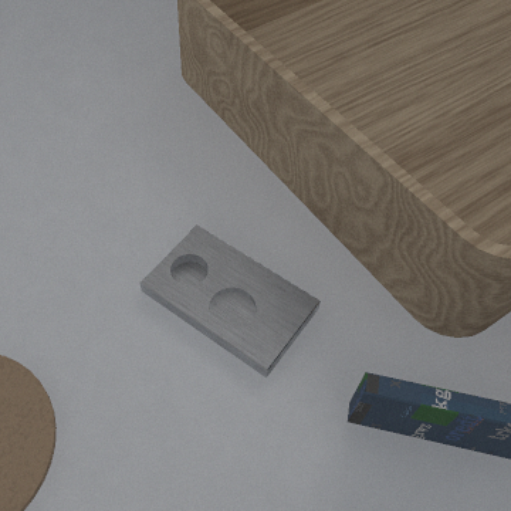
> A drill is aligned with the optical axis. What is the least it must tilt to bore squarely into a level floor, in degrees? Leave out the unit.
35
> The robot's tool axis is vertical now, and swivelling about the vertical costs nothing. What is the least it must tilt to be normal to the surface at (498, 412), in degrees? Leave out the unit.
0
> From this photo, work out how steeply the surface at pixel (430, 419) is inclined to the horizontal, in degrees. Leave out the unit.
90
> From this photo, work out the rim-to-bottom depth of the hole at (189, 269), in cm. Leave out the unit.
0.8
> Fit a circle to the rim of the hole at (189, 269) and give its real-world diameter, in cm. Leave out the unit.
2.1
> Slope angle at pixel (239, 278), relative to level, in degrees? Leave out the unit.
0
